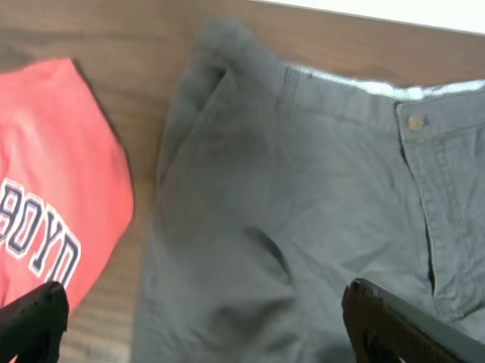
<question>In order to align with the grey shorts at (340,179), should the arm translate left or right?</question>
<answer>Right</answer>
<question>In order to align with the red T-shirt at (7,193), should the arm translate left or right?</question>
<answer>Left</answer>
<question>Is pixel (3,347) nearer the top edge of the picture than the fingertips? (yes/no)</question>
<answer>No</answer>
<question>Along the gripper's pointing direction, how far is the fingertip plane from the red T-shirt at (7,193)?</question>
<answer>0.155m</answer>
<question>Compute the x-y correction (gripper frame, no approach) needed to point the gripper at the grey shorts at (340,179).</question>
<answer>Right: 0.121m, down: 0.056m</answer>
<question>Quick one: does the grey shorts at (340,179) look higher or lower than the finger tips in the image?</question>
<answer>Higher</answer>
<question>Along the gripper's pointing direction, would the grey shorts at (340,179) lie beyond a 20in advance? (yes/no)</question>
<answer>No</answer>
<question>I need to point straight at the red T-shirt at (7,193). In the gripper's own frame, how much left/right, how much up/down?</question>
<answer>Left: 0.156m, down: 0.048m</answer>
